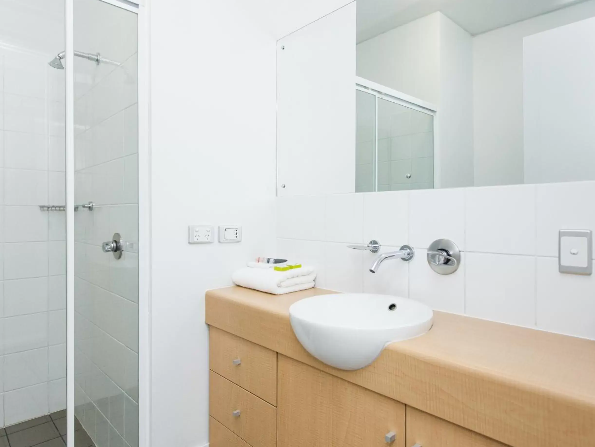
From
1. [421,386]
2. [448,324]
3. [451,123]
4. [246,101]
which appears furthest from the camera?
[246,101]

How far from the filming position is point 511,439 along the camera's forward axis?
73 cm

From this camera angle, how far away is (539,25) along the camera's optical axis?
1166mm

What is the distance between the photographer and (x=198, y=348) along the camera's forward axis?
5.47ft

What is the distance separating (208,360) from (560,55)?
67.1 inches

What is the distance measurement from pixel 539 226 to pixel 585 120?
1.06 feet

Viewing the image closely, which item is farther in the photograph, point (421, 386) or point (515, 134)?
point (515, 134)

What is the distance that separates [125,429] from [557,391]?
5.06ft

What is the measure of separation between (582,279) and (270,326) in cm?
93

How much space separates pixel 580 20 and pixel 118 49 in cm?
160

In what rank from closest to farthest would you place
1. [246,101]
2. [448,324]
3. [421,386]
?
[421,386] < [448,324] < [246,101]

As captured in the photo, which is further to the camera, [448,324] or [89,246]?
[89,246]

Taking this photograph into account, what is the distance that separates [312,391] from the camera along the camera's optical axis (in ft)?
3.82

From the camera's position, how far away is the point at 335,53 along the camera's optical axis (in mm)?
1767

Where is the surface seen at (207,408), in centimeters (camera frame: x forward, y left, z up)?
(169, 39, -80)

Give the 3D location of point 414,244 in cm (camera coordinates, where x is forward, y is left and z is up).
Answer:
(139, -43, -8)

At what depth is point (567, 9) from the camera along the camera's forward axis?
1.10m

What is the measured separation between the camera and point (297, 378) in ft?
3.99

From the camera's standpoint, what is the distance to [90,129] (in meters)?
1.47

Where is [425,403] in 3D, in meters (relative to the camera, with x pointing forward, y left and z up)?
(0.87, -0.29, -0.41)

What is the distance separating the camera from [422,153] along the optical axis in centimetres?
143

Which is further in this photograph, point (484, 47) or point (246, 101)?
point (246, 101)

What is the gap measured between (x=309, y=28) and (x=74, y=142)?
3.78ft
